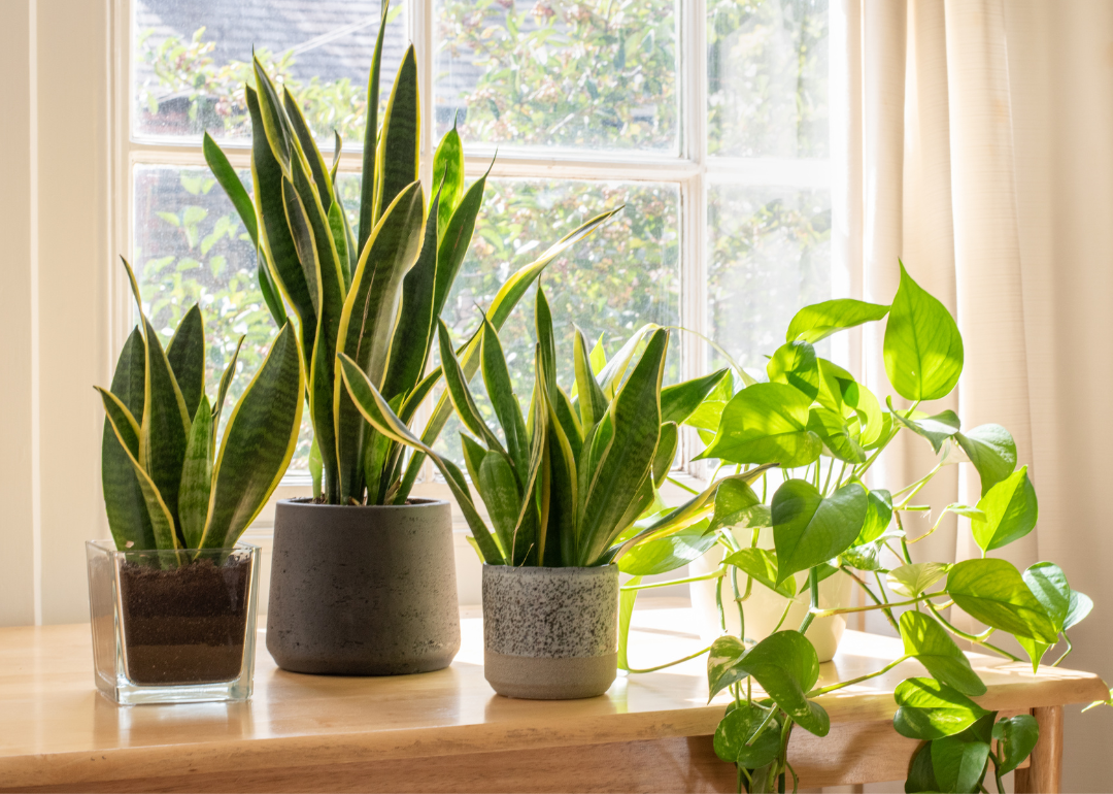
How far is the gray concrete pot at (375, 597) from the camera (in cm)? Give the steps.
Endpoints: (270, 586), (456, 586)
Actual span ~ 16.6 cm
Apparent span = 456 - 270 = 186 px
Focal length ~ 2370 px
Distance = focal length * actual span / apparent span = 2370 * 16.6 / 186 = 211.5 cm
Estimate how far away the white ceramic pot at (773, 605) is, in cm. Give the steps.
Endpoints: (689, 586), (854, 587)
Actual span ~ 15.1 cm
Apparent span = sqrt((854 - 689)**2 + (587 - 586)**2) = 165 px
Distance = focal length * actual span / apparent span = 2370 * 15.1 / 165 = 216.9 cm
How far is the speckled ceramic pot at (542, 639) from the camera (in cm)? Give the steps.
Endpoints: (484, 631), (618, 631)
Actual span ~ 11.4 cm
Apparent span = 618 - 484 = 134 px
Distance = focal length * actual span / apparent span = 2370 * 11.4 / 134 = 201.6 cm
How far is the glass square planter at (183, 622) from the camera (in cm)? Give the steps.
Endpoints: (90, 622), (256, 622)
Actual span ~ 14.1 cm
Apparent span = 256 - 90 = 166 px
Distance = focal length * actual span / apparent span = 2370 * 14.1 / 166 = 201.3 cm
